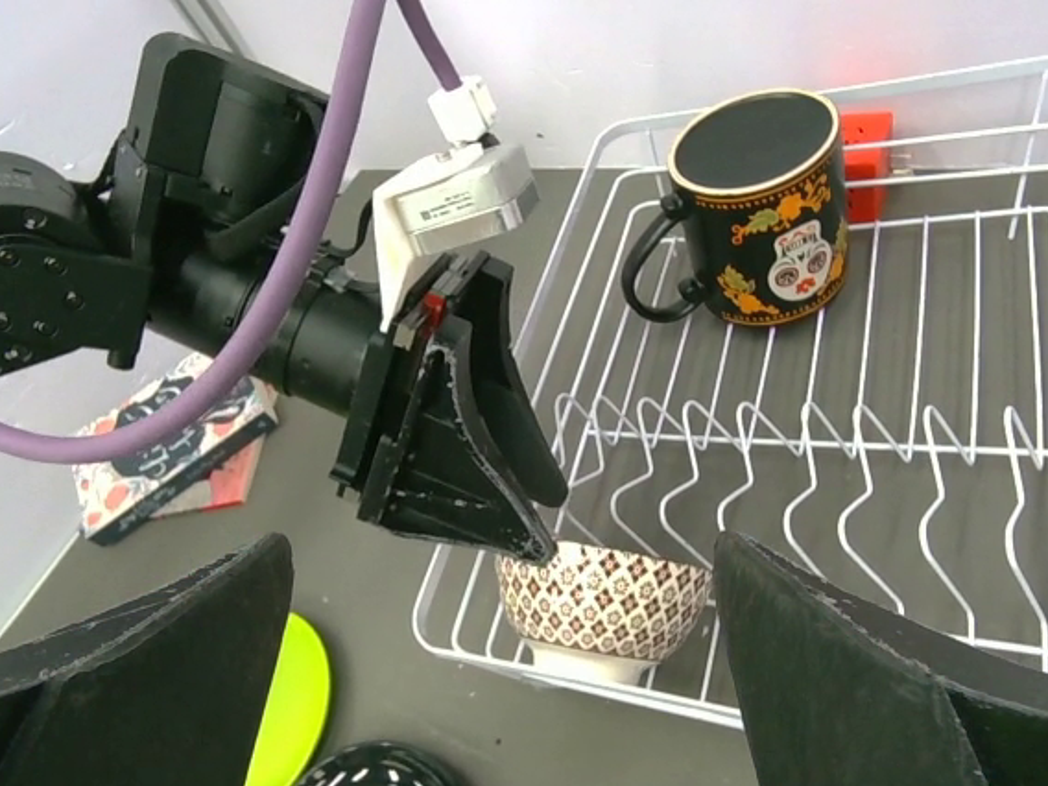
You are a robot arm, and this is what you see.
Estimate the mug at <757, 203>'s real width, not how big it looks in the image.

11.3 centimeters

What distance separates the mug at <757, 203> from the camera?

42.1 centimeters

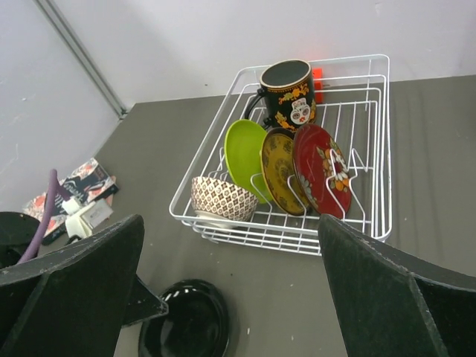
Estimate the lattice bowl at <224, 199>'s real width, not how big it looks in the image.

9.9 centimeters

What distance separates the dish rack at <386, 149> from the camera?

54.9 centimeters

